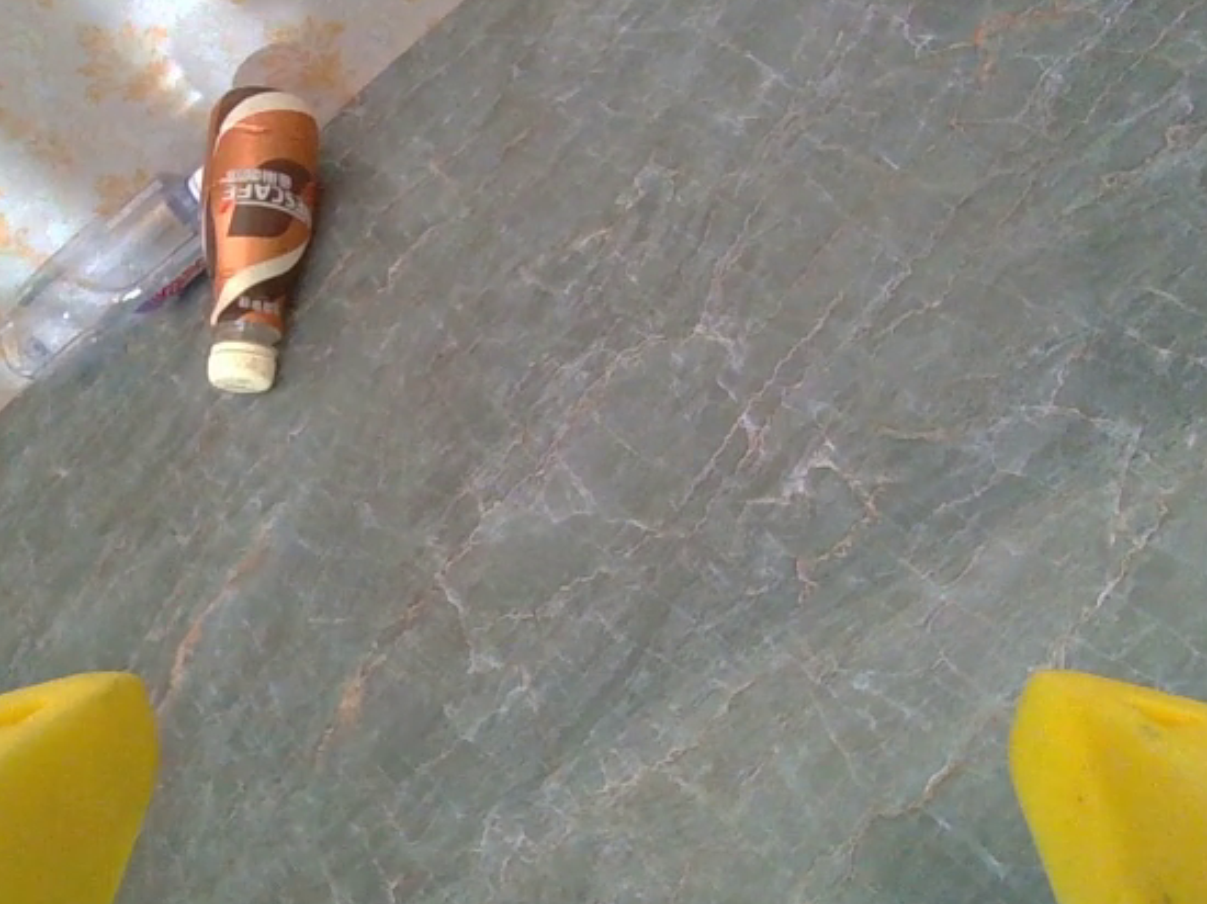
<question>Does the brown bottle stretch wider than 5 inches?</question>
<answer>no</answer>
<question>how long the brown bottle in real life
Give it in inches. Digits only.</question>
<answer>6.7</answer>
<question>Tell me the distance from the viewpoint to the brown bottle. Give it in inches. Digits only.</question>
<answer>17.5</answer>
